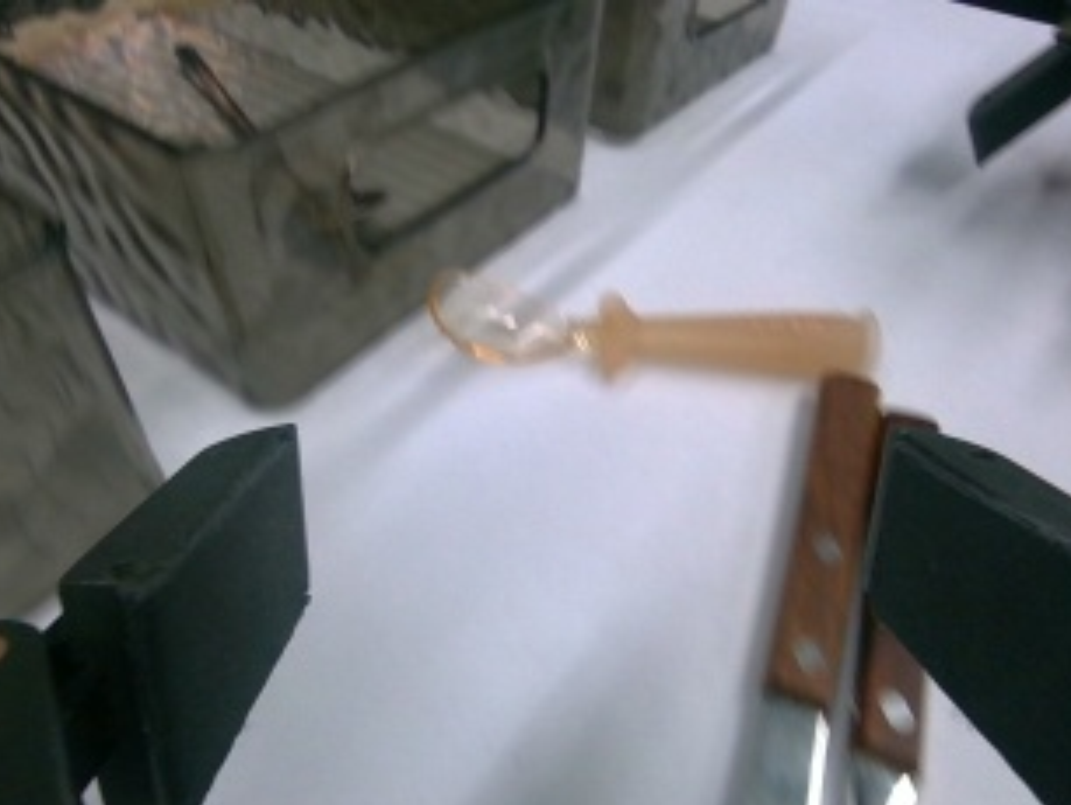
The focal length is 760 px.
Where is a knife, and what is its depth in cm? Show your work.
Location: (820, 589)
Opposite edges: (780, 604), (849, 616)
Size in the image = √((849 - 780)² + (616 - 604)²) = 70 px
Real size ≈ 1.5 cm
Depth = focal length · real size / size in the image = 760 · 1.5 / 70 = 16.3 cm
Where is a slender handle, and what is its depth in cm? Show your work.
Location: (778, 344)
Opposite edges: (582, 337), (876, 337)
Size in the image = 876 - 582 = 294 px
Real size ≈ 8.4 cm
Depth = focal length · real size / size in the image = 760 · 8.4 / 294 = 21.7 cm
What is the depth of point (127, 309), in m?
0.22
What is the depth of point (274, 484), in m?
0.09
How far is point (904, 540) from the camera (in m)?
0.09
